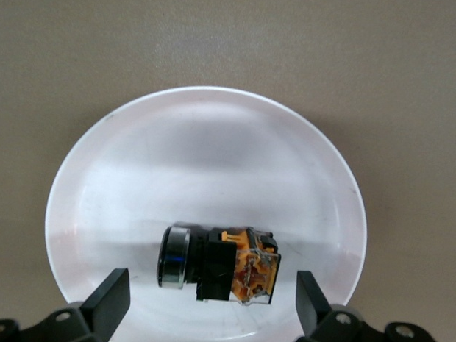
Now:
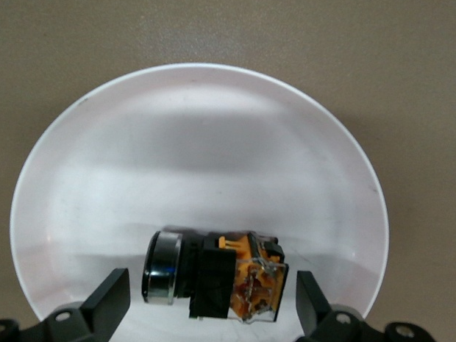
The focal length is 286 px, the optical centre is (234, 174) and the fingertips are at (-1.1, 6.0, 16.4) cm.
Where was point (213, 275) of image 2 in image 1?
[216, 263]
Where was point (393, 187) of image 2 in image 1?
[372, 189]
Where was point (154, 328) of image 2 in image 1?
[164, 311]
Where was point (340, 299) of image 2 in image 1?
[327, 287]
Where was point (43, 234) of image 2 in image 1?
[71, 229]
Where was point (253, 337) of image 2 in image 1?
[251, 321]
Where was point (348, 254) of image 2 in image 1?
[333, 247]
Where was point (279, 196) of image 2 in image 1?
[274, 196]
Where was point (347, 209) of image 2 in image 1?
[331, 208]
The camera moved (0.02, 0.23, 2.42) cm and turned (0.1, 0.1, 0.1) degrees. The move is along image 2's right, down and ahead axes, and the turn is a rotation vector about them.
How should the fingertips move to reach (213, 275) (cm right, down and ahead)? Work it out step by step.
Same point in image 1: (216, 263)
Lens distortion: small
Without the rotation = (216, 263) rotated by (-0.1, -0.1, -0.1) degrees = (216, 264)
Disparity in y = 264 - 275 = -11 px
Pixels from centre = 264 - 174 = 90 px
Depth = (focal length · move down - pixels from centre · move ahead) / disparity = (286 · 0.23 - 90 · 2.42) / (-11) = (65.78 - 217.8) / (-11) = -152.02 / (-11) = 13.8 cm
Right of the camera = (x - centre x) · depth / focal length = (213 - 234) · 13.8 / 286 = -1.0 cm
Down from the camera = (y - centre y) · depth / focal length = (275 - 174) · 13.8 / 286 = 4.9 cm
Offset = (right, down, depth) - fingertips = (-1.0, 4.9, 13.8) - (-1.1, 6.0, 16.4) = (0.1, -1.1, -2.6) cm
If I closed now, would that point be between the fingertips? maybe
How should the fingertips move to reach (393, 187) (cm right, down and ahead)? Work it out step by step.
Same point in image 1: (372, 189)
Lens distortion: small
Without the rotation = (372, 189) rotated by (-0.1, -0.1, -0.1) degrees = (371, 189)
Disparity in x = 371 - 393 = -22 px
Pixels from centre = 371 - 234 = 137 px
Depth = (focal length · move right - pixels from centre · move ahead) / disparity = (286 · 0.02 - 137 · 2.42) / (-22) = (5.72 - 331.54) / (-22) = -325.82 / (-22) = 14.8 cm
Right of the camera = (x - centre x) · depth / focal length = (393 - 234) · 14.8 / 286 = 8.2 cm
Down from the camera = (y - centre y) · depth / focal length = (187 - 174) · 14.8 / 286 = 0.7 cm
Offset = (right, down, depth) - fingertips = (8.2, 0.7, 14.8) - (-1.1, 6.0, 16.4) = (9.3, -5.3, -1.6) cm
If I closed now, would that point be between the fingertips? no
